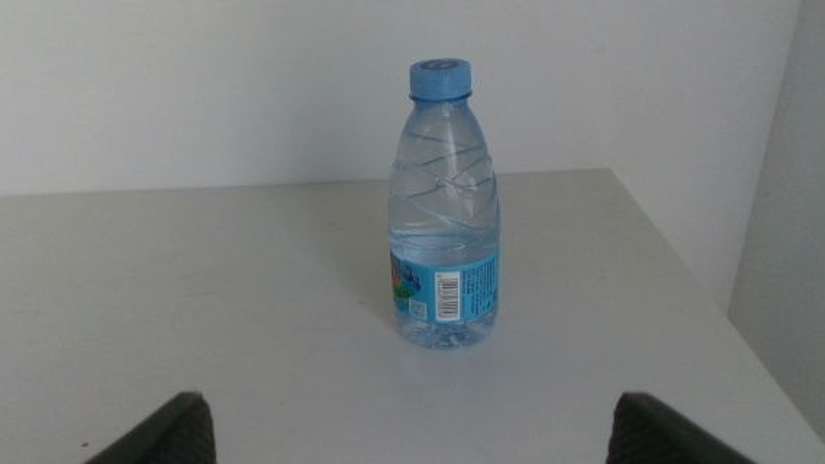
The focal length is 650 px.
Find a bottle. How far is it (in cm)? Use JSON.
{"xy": [444, 209], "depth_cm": 35.5}
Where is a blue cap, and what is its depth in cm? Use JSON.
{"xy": [441, 77], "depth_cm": 32.2}
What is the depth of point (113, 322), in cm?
45.1
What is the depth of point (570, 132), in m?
0.613
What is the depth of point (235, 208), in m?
0.612
